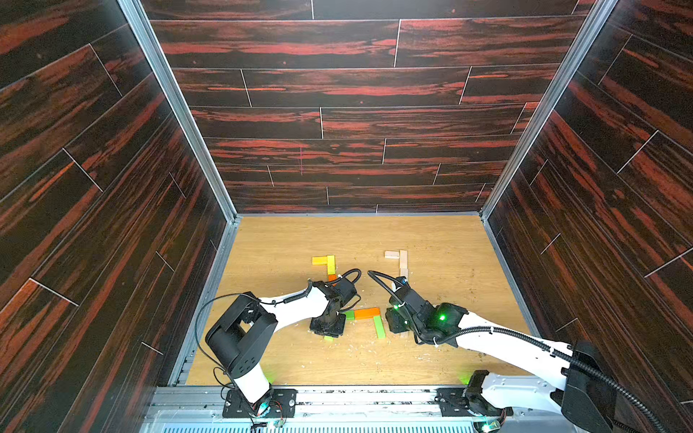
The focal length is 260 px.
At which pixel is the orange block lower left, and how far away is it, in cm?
(370, 312), 90.2 cm
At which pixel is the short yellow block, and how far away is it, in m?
(316, 261), 1.040 m
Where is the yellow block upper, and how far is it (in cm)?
(330, 270), 101.8 cm
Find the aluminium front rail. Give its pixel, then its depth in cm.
(179, 409), 74.1 cm
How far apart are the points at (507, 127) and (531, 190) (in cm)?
23.9
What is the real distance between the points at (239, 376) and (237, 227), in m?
0.86
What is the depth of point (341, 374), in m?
0.80
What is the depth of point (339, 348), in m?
0.85
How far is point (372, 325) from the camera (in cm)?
88.7
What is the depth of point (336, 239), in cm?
113.4
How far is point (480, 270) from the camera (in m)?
1.02
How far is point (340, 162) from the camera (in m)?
1.02
